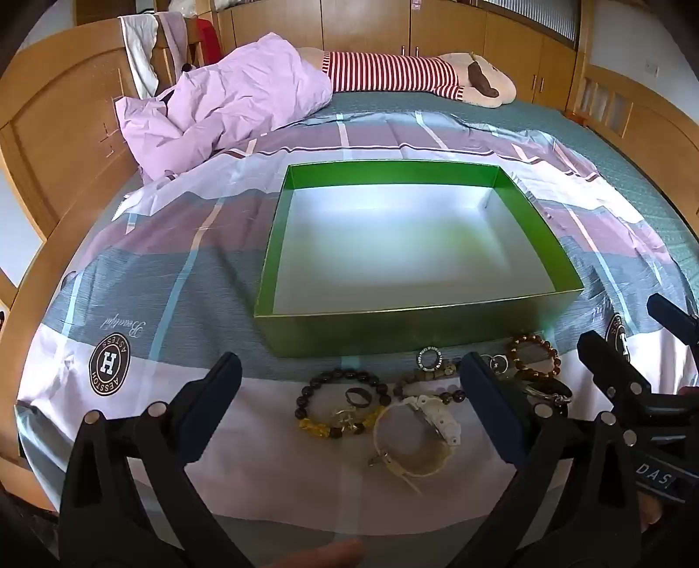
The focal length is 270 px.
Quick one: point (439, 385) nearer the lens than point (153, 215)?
yes
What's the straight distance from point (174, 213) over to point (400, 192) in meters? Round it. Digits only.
0.34
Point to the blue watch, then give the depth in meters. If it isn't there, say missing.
missing
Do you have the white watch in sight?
yes
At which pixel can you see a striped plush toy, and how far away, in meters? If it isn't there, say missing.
(415, 74), 0.77 meters
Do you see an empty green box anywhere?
yes
